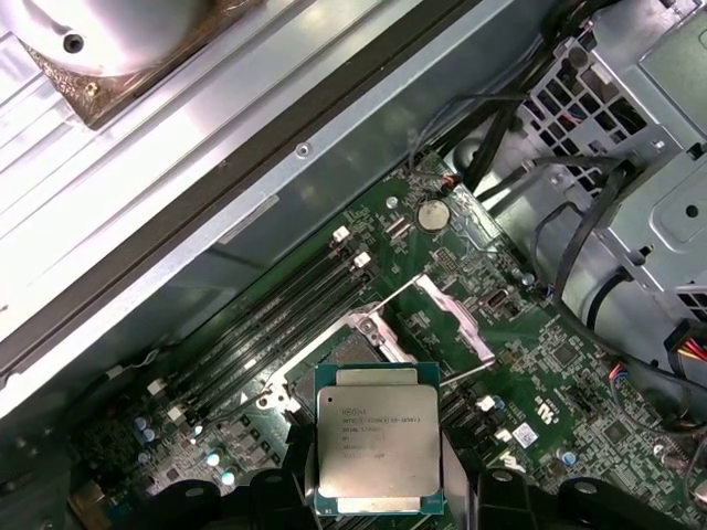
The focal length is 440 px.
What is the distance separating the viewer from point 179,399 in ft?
0.891

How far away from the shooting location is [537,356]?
0.279 meters

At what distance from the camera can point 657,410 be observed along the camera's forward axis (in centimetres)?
28.3

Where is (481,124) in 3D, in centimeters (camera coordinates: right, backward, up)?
(8.9, -30.3, 10.2)

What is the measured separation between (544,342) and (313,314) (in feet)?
0.491

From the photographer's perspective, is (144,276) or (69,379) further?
(69,379)

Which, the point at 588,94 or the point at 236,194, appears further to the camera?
the point at 588,94

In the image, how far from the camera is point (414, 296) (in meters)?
0.283

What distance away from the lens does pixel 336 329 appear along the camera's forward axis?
0.281m

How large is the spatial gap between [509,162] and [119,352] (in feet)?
0.887

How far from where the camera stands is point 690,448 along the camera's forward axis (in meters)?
0.272

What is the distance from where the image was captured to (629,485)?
0.273m

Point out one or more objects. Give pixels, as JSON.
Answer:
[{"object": "cpu cover", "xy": [450, 319]}]

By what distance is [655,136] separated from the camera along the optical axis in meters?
0.212

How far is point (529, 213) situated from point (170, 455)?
287 millimetres

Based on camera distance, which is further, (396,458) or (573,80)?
(573,80)

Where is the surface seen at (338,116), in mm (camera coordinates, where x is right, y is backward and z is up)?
(-5, -138, 49)

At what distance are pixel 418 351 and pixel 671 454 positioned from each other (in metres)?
0.172
